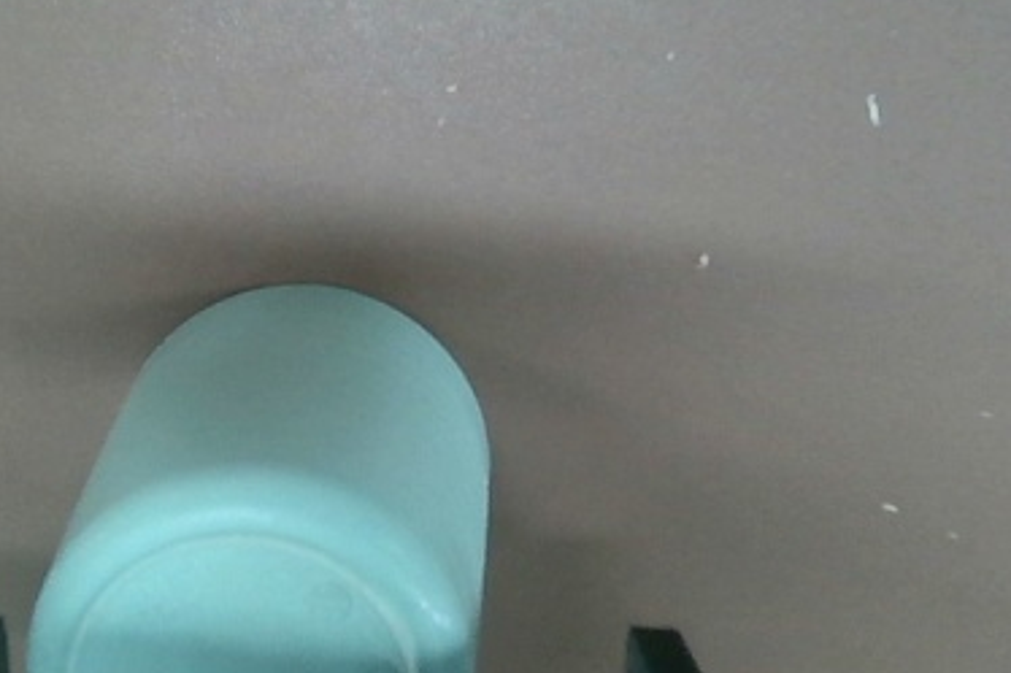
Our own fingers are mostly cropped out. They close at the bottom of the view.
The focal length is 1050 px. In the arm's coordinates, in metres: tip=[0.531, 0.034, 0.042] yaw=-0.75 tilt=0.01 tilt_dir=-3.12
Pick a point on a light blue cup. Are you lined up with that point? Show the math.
Light blue cup: at (255, 633)
Spot straight below the gripper: (327, 652)
Offset right in the picture ≈ -0.006 m
Offset up in the picture ≈ 0.021 m
Picture right, in the arm's axes = (cos(yaw), sin(yaw)) = (cos(-0.75), sin(-0.75)) = (0.732, -0.682)
Picture up, in the arm's axes = (-sin(yaw), cos(yaw)) = (0.682, 0.732)
Move = offset right * picture right + offset up * picture up = -0.006 * (0.732, -0.682) + 0.021 * (0.682, 0.732) = (0.010, 0.019) m
Goal = tip + move = (0.531, 0.034) + (0.010, 0.019) = (0.541, 0.053) m
Distance to move = sqrt(0.010^2 + 0.019^2) = 0.021 m
Lined up (within 0.02 m)? 0.021 >= 0.02, so no
